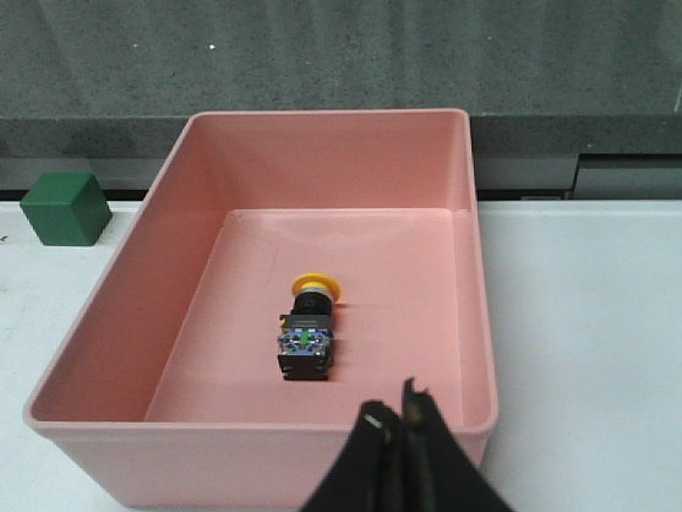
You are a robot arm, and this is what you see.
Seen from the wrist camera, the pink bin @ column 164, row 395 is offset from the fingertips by 6.5 in left.
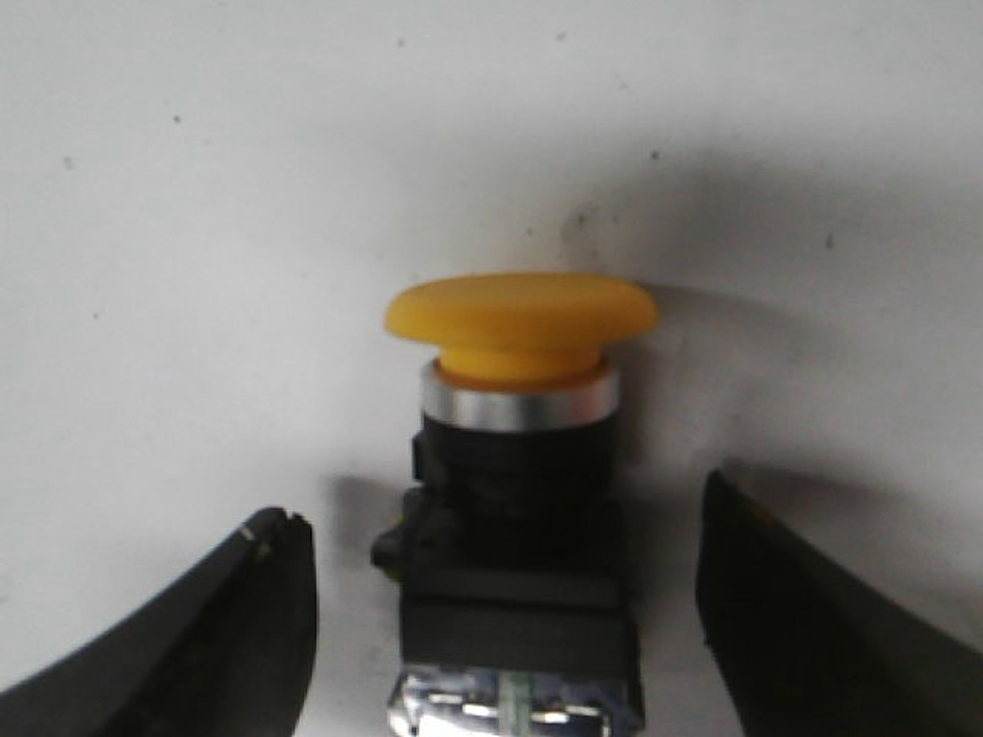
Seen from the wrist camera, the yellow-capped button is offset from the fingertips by 0.1 in right.
